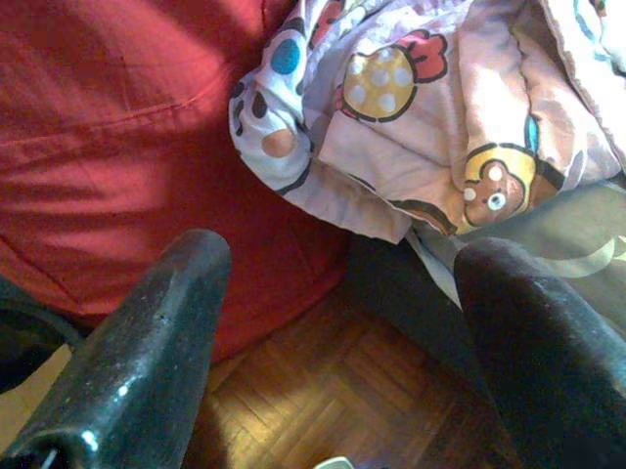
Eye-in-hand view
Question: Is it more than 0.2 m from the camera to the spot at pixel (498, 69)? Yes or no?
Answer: yes

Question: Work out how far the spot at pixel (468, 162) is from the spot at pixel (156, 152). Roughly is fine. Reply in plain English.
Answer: Measured in 3D, the distance from the spot at pixel (468, 162) to the spot at pixel (156, 152) is 0.24 m.

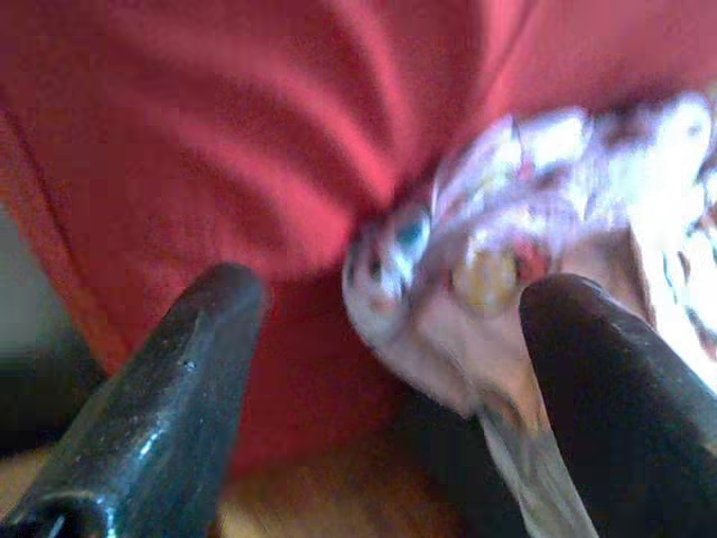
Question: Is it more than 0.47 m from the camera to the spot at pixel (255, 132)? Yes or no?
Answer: no

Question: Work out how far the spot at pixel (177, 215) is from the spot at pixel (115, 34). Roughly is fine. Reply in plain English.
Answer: Measured in 3D, the distance from the spot at pixel (177, 215) to the spot at pixel (115, 34) is 0.11 m.

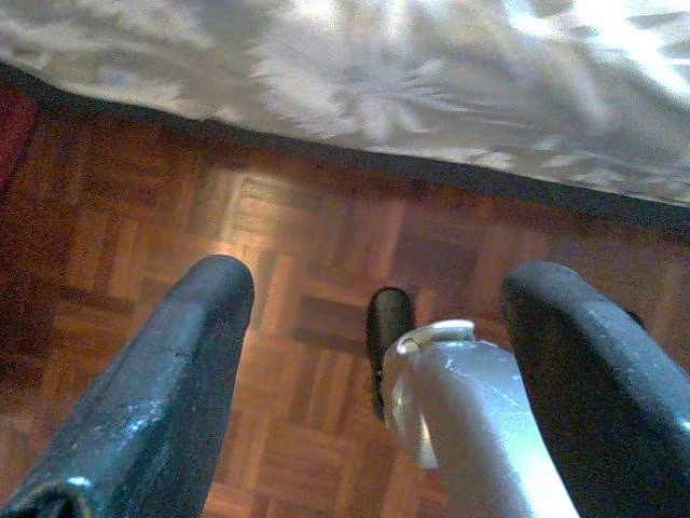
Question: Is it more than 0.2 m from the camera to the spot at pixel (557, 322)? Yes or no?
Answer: no

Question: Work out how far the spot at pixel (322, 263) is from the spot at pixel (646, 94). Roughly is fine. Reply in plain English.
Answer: Measured in 3D, the distance from the spot at pixel (322, 263) to the spot at pixel (646, 94) is 0.48 m.

